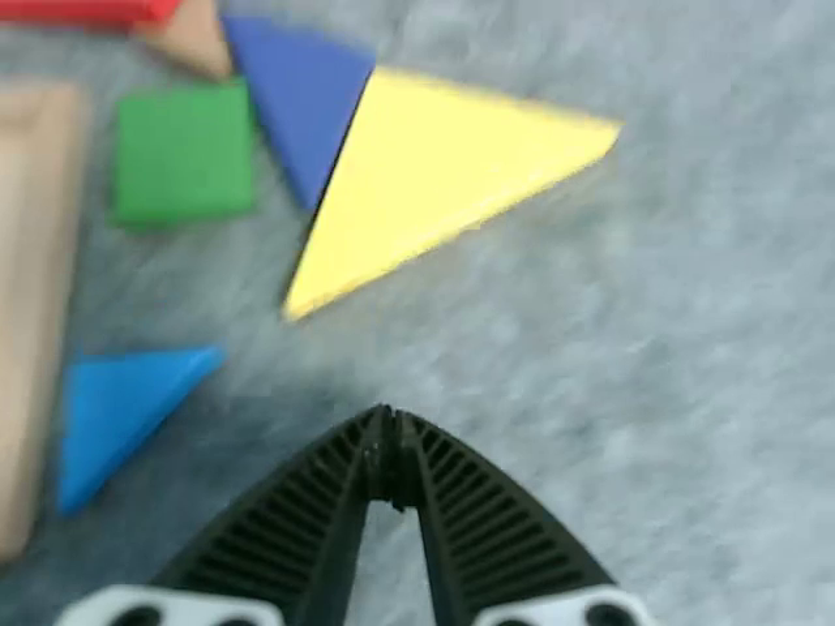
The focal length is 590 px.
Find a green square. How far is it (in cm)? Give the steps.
Position in the image: (183, 150)
Opposite edges: (112, 165), (253, 143)
Size in the image = √((253 − 112)² + (165 − 143)²) = 143 px
True size ≈ 3.7 cm
Depth = focal length × true size / size in the image = 590 × 3.7 / 143 = 15.3 cm
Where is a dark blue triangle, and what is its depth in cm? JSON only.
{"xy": [304, 98], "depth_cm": 16.1}
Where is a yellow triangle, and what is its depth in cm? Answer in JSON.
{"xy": [431, 196], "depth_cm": 15.5}
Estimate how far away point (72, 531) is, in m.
0.14
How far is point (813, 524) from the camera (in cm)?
14.3
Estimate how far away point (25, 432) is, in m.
0.15
